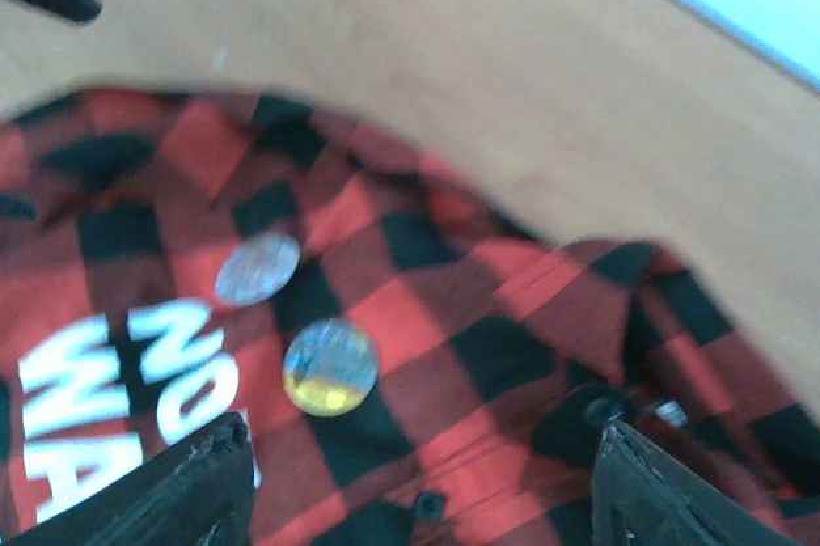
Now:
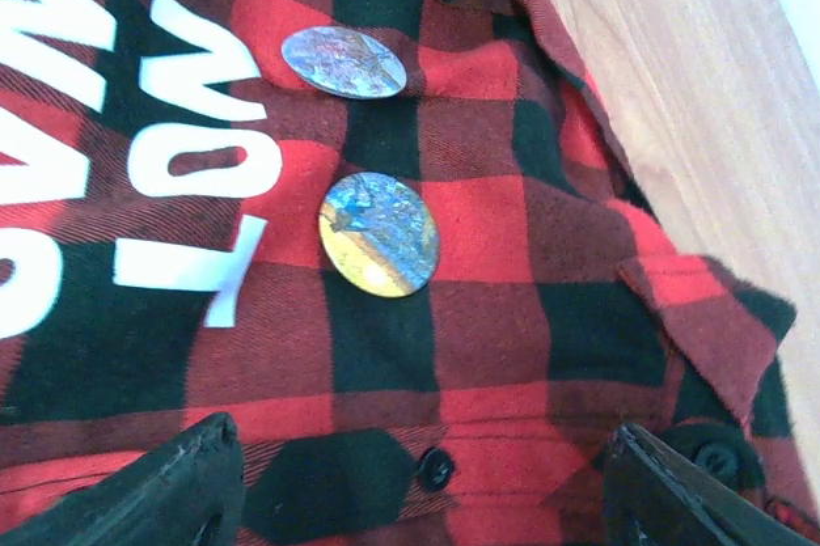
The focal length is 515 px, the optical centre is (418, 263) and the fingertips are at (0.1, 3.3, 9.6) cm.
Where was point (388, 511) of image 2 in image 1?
out of view
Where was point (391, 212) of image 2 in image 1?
[329, 352]
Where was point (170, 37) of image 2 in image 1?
[146, 337]
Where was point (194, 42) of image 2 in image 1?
[161, 328]
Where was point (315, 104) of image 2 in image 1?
[248, 312]
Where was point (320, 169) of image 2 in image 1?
[269, 353]
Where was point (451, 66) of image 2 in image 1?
[327, 220]
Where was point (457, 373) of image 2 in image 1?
[422, 431]
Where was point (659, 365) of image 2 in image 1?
[549, 355]
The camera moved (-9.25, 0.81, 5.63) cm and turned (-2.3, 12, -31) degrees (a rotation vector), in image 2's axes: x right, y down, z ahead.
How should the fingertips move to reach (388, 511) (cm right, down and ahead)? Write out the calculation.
In image 1: out of view, so can't triangulate
Depth by eye ~ 14.0 cm
Right of the camera = (x - centre x) * depth / focal length = (388 - 418) * 14.0 / 515 = -0.8 cm
Down from the camera = (y - centre y) * depth / focal length = (511 - 263) * 14.0 / 515 = 6.7 cm
From the fingertips = (right, down, depth) - fingertips = (-0.8, 6.7, 14.0) - (0.1, 3.3, 9.6) = (-0.9, 3.4, 4.4) cm
Between the fingers? no
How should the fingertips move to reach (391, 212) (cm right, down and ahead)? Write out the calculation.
In image 1: (329, 352)
Lens distortion: small
Corrected for the turn = (329, 352) rotated by (2.3, -12, 31) degrees = (187, 245)
Shift in x = 187 - 391 = -204 px
Pixels from centre = 187 - 418 = -231 px
Depth = (focal length * move right - pixels from centre * move ahead) / shift = (515 * (-9.25) - (-231) * 5.63) / (-204) = (-4763.75 - (-1300.53)) / (-204) = -3463.22 / (-204) = 17.0 cm
Right of the camera = (x - centre x) * depth / focal length = (391 - 418) * 17.0 / 515 = -0.9 cm
Down from the camera = (y - centre y) * depth / focal length = (212 - 263) * 17.0 / 515 = -1.7 cm
From the fingertips = (right, down, depth) - fingertips = (-0.9, -1.7, 17.0) - (0.1, 3.3, 9.6) = (-1.0, -5.0, 7.4) cm
Between the fingers? no
